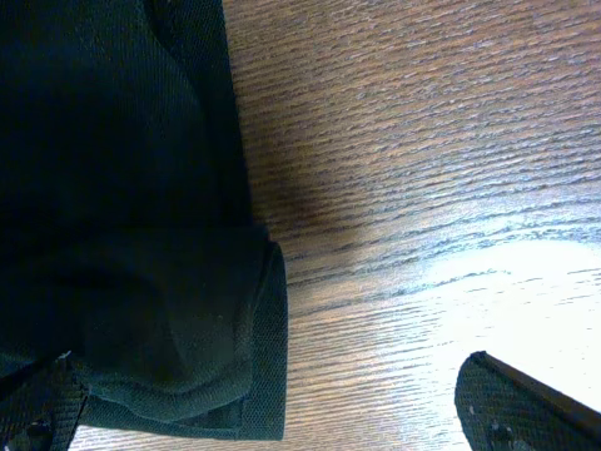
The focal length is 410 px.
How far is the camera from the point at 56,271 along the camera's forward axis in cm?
12.0

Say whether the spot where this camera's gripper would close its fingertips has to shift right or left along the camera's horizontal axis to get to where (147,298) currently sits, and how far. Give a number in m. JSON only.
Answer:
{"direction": "left", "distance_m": 0.036}

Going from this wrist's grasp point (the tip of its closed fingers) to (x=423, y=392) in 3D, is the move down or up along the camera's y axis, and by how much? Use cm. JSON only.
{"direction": "down", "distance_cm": 2.4}

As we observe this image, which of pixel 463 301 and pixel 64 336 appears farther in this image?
pixel 463 301

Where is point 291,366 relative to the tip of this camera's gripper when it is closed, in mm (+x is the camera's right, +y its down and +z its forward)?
(4, 15, 48)

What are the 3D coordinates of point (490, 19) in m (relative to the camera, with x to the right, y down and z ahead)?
(0.052, -0.057, 0.116)

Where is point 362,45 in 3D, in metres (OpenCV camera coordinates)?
(0.018, -0.052, 0.118)

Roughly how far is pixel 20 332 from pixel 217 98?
89mm

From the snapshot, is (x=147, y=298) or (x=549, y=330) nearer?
(x=147, y=298)

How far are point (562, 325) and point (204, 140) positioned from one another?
12.9 cm

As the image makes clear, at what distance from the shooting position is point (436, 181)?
127 mm

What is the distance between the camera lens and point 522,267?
13.4 cm

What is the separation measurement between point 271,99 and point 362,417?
11.4 cm

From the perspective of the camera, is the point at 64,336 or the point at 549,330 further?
the point at 549,330

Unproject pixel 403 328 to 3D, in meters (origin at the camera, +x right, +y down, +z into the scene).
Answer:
(0.034, 0.035, 0.139)

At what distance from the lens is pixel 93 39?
0.111 meters

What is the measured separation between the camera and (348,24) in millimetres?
116

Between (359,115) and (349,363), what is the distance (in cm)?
8.3

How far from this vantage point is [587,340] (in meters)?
0.140

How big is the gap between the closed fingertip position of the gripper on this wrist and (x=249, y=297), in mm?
25

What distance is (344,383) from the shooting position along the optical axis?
0.471ft

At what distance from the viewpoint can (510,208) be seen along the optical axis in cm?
12.9

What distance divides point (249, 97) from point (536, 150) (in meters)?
0.087

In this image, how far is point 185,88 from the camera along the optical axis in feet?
0.380
